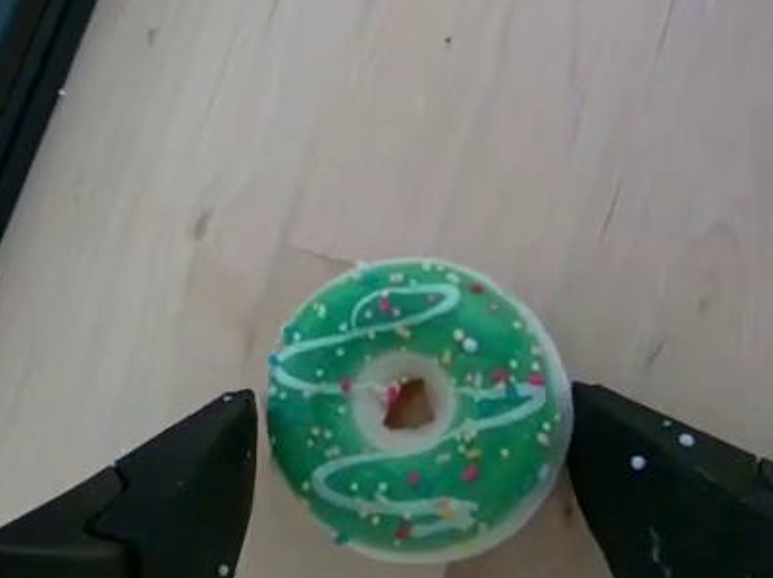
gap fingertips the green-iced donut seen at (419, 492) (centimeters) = 2
